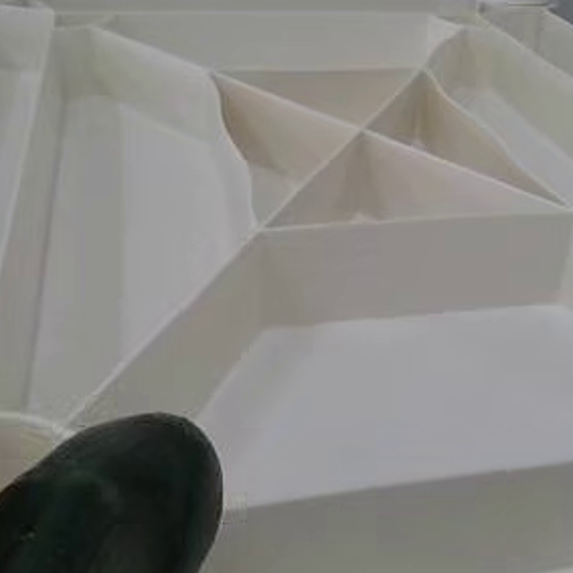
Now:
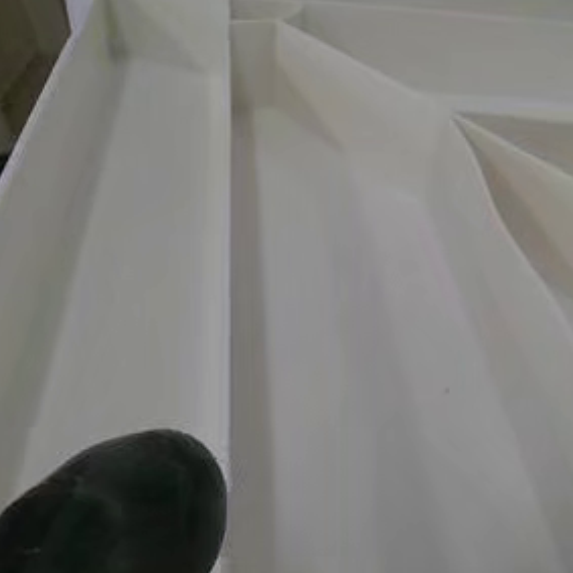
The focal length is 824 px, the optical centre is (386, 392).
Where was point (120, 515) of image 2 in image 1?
on the gripper
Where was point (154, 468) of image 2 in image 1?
on the gripper
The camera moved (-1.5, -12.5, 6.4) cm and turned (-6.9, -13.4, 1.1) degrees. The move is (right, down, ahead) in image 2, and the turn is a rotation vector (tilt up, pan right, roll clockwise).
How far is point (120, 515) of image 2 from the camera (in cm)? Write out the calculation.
Same point in image 1: it moves with the camera, so can't triangulate
Depth by eye ≈ 7.6 cm
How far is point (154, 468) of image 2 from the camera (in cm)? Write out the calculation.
Same point in image 1: it moves with the camera, so can't triangulate
Depth by eye ≈ 8.7 cm
